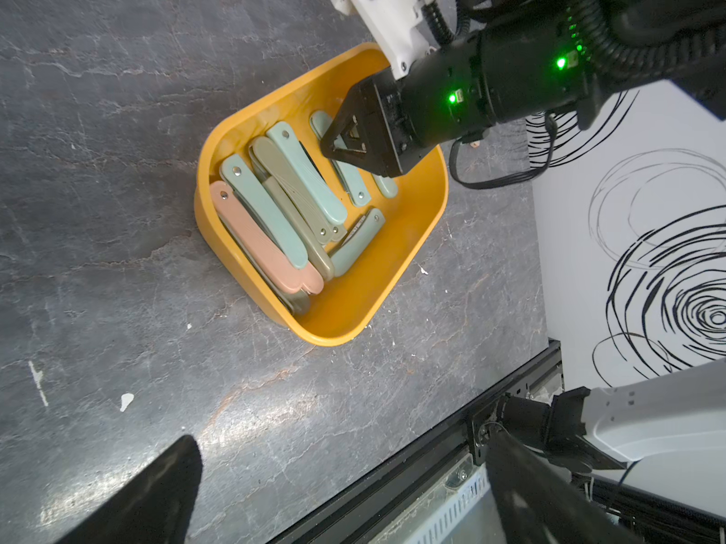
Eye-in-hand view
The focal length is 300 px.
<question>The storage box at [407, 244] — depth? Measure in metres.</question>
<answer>About 0.288 metres.</answer>
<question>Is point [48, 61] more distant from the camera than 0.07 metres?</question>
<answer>Yep.</answer>
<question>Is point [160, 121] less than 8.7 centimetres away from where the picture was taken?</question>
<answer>Nope.</answer>
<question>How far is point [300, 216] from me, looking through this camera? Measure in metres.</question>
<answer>About 0.255 metres.</answer>
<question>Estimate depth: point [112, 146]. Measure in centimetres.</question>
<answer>About 18.9 centimetres.</answer>
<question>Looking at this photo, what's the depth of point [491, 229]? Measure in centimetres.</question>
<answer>About 54.2 centimetres.</answer>
